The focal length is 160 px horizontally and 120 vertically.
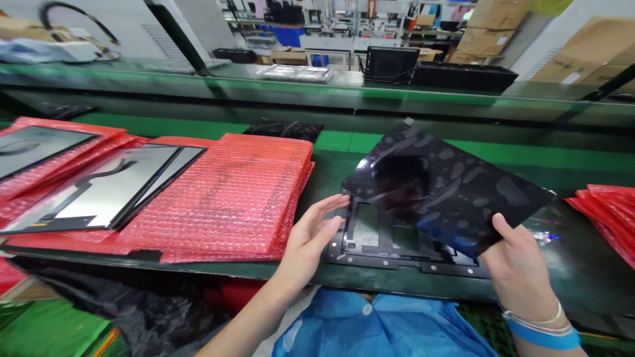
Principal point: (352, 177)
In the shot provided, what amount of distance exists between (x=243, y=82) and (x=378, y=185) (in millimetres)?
1119

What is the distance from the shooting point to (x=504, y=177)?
215 mm

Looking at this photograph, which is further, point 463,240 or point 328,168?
point 328,168

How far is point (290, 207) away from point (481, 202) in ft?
0.95

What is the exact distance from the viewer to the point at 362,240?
314mm

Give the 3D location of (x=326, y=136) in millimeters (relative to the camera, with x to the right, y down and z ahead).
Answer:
(-84, -176, 533)

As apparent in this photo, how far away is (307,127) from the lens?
0.55 metres

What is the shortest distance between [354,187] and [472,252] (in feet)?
0.68

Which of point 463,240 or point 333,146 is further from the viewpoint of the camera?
point 333,146

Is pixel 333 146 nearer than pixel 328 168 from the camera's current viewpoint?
No

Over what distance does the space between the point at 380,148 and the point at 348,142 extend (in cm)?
30.2

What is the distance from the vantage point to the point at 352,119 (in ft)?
2.05

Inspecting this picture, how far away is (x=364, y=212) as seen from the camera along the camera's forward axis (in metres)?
0.35

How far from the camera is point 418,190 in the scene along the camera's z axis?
236 mm

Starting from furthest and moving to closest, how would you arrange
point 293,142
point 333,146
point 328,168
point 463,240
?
point 333,146
point 328,168
point 293,142
point 463,240

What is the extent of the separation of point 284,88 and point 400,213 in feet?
3.27

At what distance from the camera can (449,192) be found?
229mm

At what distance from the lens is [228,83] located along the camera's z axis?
90.0cm

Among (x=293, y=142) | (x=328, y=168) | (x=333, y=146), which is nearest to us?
(x=293, y=142)

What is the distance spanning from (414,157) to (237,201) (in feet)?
0.92

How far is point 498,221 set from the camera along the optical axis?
21.4 cm

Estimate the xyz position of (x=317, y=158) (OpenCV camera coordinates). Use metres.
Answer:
(-0.093, -0.066, 0.440)

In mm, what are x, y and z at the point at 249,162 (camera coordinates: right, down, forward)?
(-193, -37, 310)
